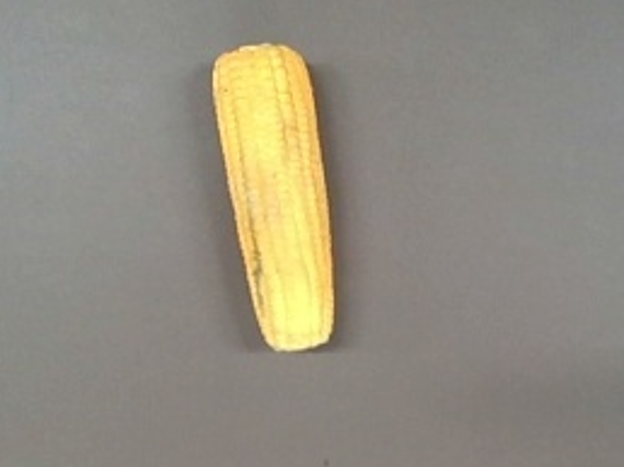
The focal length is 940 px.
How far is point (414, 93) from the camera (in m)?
0.500
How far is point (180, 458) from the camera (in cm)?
53.9
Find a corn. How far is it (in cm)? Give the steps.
Location: (262, 93)
Edges: (256, 48), (300, 349)
Span in pixels = √((300 − 256)² + (349 − 48)²) = 304 px
Real span ≈ 15.2 cm
Depth = focal length × real span / span in pixels = 940 × 15.2 / 304 = 47.0 cm
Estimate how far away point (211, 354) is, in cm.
52.7
